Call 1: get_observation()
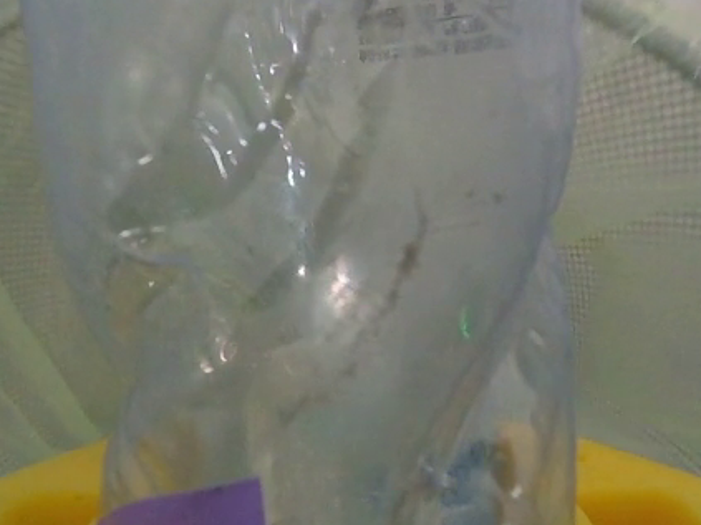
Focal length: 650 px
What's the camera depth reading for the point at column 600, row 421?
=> approx. 9.6 inches
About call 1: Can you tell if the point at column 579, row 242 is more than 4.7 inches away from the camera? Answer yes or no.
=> yes
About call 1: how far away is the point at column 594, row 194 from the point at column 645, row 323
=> approx. 1.7 inches
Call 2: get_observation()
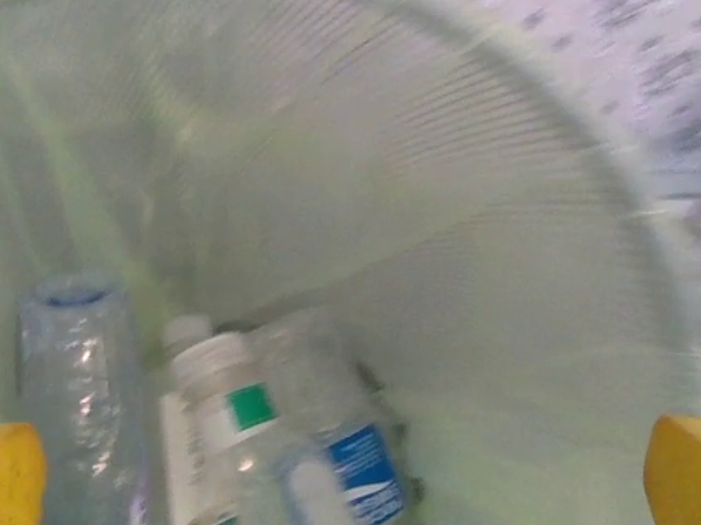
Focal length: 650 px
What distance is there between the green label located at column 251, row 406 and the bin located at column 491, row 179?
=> approx. 7.1 inches
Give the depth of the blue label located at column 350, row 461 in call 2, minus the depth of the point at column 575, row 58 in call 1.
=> 6.0 inches
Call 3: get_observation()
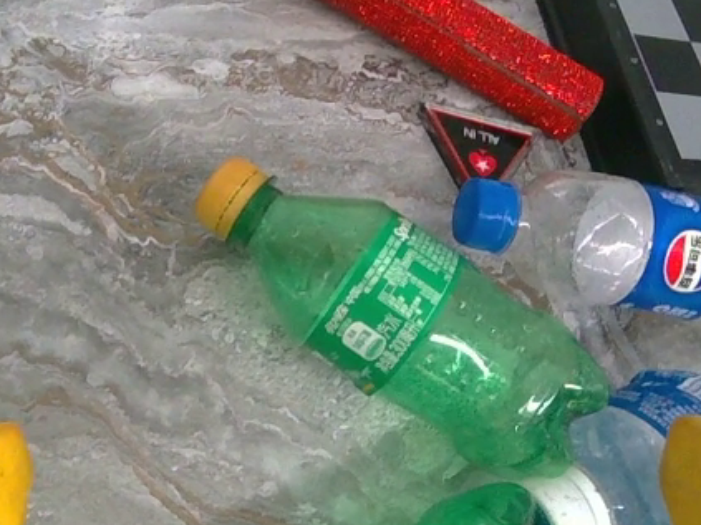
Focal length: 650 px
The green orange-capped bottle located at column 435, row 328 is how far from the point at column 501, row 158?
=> approx. 5.5 inches
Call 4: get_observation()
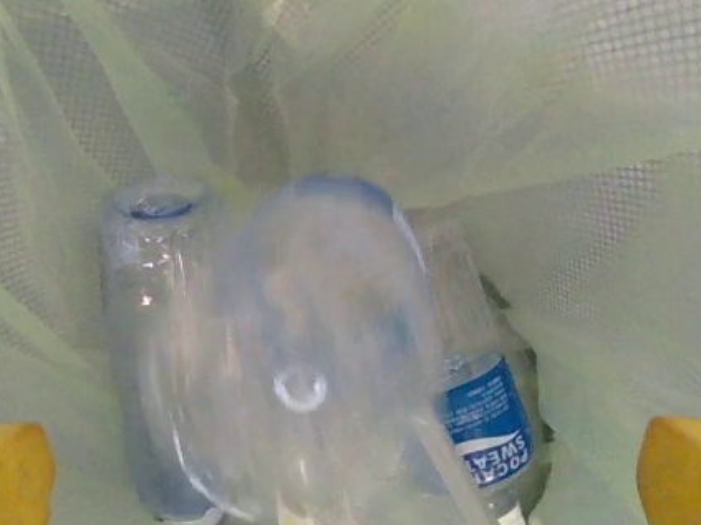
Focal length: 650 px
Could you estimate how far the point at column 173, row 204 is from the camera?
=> approx. 9.5 inches
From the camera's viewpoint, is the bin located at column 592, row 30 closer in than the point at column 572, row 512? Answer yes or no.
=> yes
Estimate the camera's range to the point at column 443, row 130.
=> approx. 8.7 inches
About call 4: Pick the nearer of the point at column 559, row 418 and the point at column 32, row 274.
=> the point at column 32, row 274
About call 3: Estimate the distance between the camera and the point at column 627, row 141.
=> approx. 12.9 inches
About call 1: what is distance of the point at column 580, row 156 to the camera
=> approx. 8.1 inches
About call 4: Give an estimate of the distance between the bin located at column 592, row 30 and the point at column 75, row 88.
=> approx. 5.9 inches
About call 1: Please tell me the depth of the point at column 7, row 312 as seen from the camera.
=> approx. 8.6 inches
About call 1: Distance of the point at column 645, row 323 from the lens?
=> approx. 8.1 inches
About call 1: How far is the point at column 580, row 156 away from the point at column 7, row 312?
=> approx. 7.8 inches
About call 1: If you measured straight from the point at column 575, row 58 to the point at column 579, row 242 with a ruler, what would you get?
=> approx. 2.4 inches
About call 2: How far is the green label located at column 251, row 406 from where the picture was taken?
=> approx. 13.1 inches
